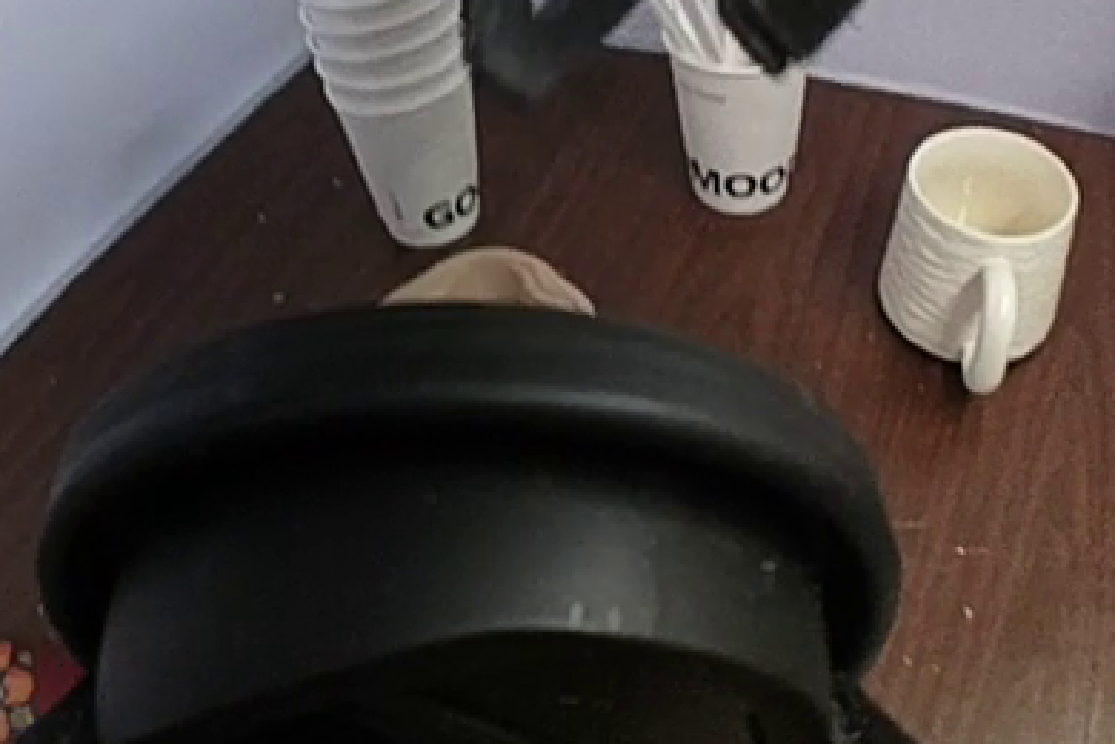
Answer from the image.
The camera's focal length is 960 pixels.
Operator: Am I right that the white paper cup at (736, 110) is wider than 200 mm?
Robot: no
Operator: Need depth of the white paper cup at (736, 110) from the camera. [mm] Answer in a sentence.
Robot: It's 513 mm away.
Operator: How far is the cream mug from me, looking through this camera? [mm] Tell me briefly.
Robot: Estimated at 402 mm.
